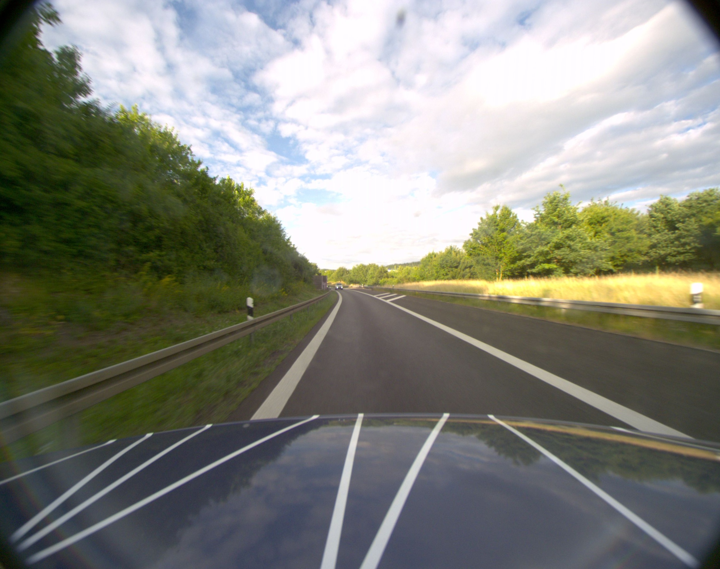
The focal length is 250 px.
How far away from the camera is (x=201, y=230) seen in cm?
1106

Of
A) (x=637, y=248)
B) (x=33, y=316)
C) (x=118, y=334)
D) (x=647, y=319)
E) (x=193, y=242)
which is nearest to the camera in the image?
(x=33, y=316)

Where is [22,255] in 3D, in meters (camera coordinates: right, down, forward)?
(-7.76, -0.72, 5.78)

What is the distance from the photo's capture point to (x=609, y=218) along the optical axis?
976 inches

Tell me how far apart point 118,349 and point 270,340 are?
3253mm

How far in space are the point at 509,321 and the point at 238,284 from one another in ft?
46.5

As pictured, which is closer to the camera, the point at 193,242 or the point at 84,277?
the point at 84,277

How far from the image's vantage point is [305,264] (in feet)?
105

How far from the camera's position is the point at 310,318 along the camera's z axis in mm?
11956

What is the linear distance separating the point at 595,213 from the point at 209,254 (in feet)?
110

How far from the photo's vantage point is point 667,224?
29.2 metres

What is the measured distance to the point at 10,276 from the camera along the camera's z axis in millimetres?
5652

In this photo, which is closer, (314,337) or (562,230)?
(314,337)

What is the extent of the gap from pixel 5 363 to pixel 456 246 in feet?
161

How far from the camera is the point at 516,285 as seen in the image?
18.1 meters

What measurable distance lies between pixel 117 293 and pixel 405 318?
384 inches

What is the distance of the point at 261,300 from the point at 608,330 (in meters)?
15.0

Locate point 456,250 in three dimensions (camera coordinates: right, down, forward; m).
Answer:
(18.24, -7.06, 48.46)

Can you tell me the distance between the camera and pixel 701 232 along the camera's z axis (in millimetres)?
23948

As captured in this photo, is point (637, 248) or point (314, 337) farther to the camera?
point (637, 248)

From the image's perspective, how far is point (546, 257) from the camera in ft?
67.0

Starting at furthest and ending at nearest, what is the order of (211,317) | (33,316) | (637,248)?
(637,248)
(211,317)
(33,316)

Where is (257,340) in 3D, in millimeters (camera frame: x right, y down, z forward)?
(-3019, 1543, 7312)
